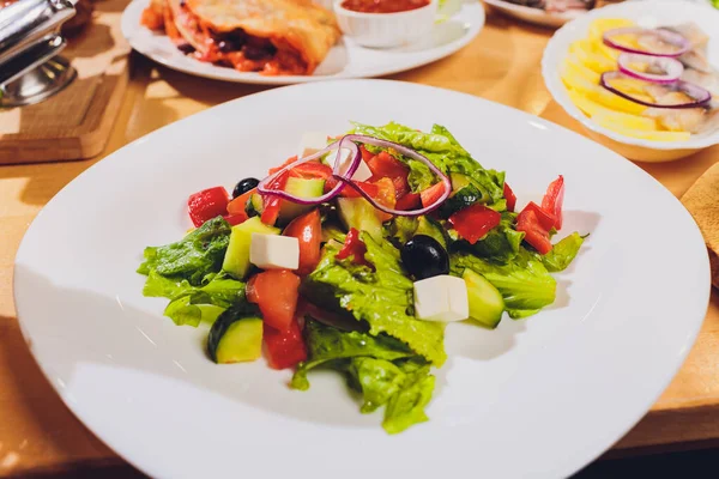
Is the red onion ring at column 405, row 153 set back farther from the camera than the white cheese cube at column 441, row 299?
Yes.
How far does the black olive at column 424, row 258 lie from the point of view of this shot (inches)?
About 13.9 inches.
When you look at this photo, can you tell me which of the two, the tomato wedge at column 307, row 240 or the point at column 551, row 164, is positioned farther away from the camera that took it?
The point at column 551, row 164.
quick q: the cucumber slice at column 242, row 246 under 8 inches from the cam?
No.
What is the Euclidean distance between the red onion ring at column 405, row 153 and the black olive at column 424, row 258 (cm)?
About 6.8 centimeters.
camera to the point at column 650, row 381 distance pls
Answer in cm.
About 31.0 centimeters.
